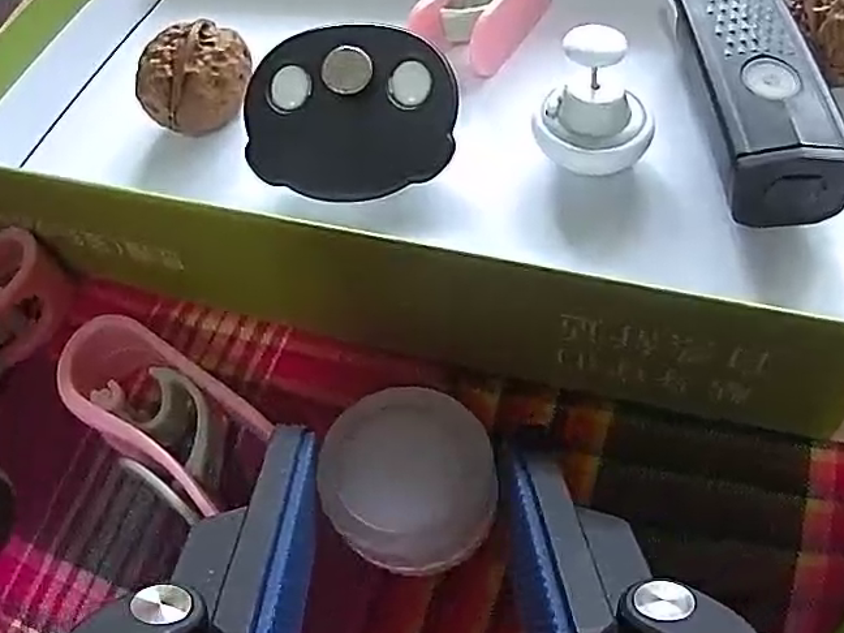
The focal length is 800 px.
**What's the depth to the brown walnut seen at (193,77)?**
18.1 cm.

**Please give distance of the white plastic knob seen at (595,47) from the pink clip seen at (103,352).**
11.0 cm.

